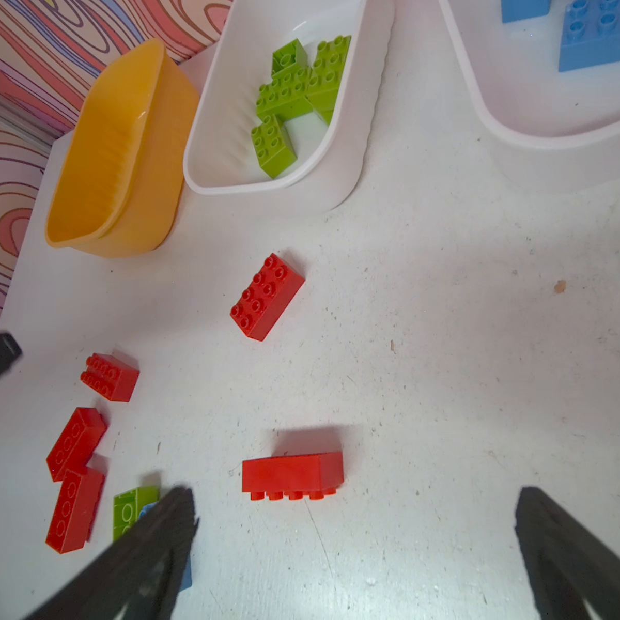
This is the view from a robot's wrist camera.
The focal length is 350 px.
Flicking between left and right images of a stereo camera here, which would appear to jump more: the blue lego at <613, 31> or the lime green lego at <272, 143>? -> the blue lego
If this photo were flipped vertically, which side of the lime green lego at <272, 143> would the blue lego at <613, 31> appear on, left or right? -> right
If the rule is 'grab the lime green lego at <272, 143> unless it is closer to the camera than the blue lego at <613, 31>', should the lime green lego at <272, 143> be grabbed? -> yes
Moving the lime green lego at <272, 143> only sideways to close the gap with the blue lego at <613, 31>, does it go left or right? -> right
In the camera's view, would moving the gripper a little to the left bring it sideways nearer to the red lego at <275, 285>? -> yes
